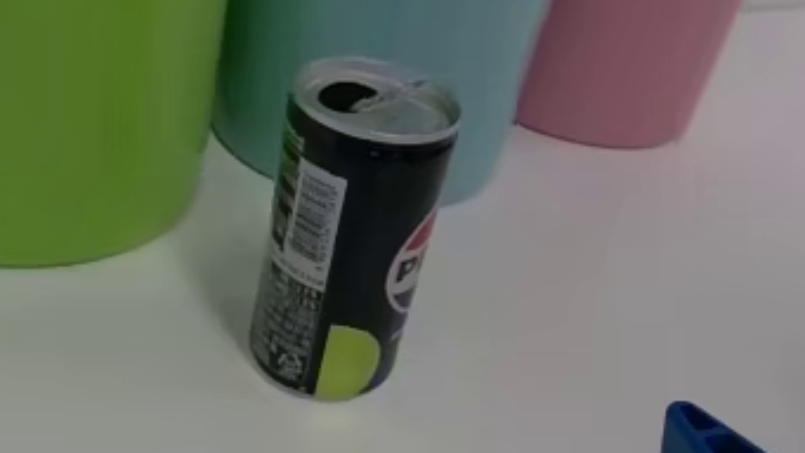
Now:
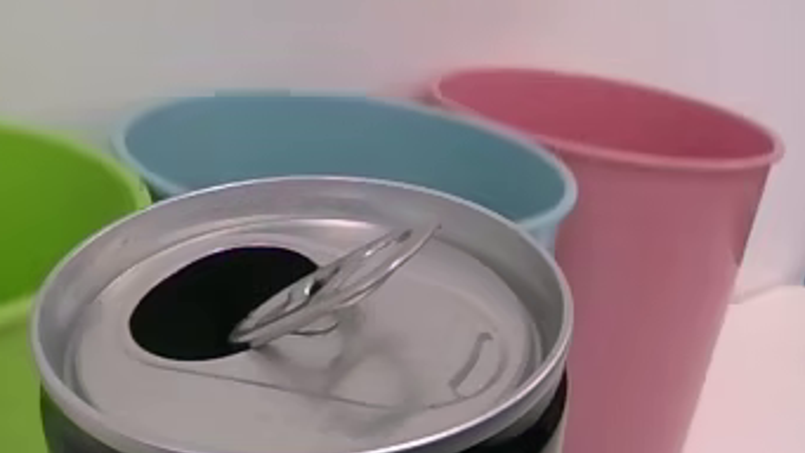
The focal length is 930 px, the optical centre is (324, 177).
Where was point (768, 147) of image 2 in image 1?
out of view
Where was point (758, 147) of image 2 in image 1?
out of view
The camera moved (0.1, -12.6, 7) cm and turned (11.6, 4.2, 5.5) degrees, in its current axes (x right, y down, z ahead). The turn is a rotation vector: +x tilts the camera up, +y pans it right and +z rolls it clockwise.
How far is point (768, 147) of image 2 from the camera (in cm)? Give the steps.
In image 1: out of view, so can't triangulate
Depth ≈ 42.0 cm
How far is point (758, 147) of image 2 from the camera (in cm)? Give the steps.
In image 1: out of view, so can't triangulate
Depth ≈ 43.0 cm
